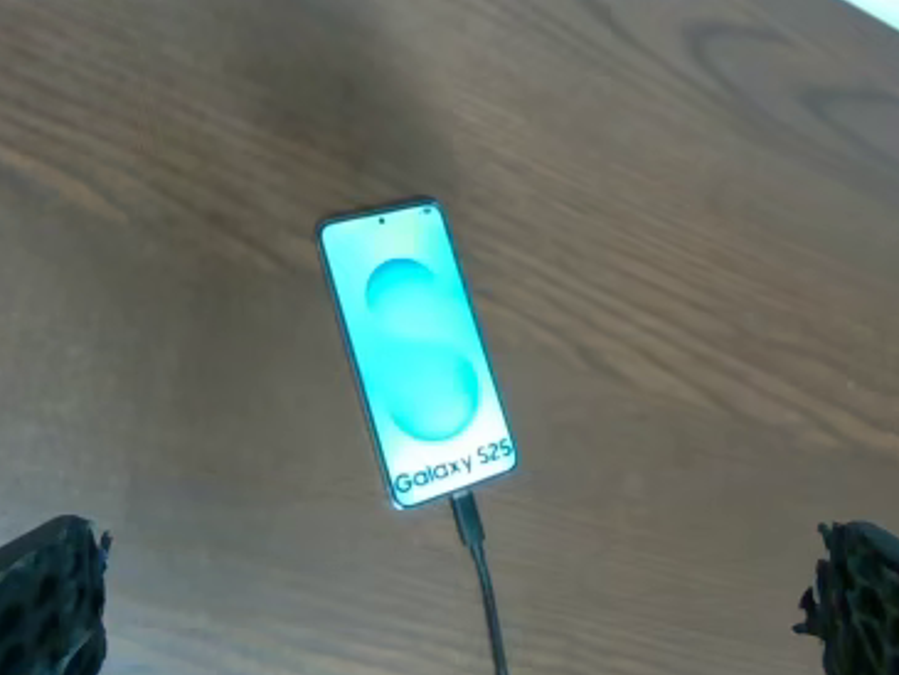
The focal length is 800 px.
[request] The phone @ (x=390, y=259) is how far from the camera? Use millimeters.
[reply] About 406mm.
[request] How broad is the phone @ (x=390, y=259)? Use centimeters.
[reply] About 6.6cm.
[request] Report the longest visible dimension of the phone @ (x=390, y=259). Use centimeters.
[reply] About 14.5cm.
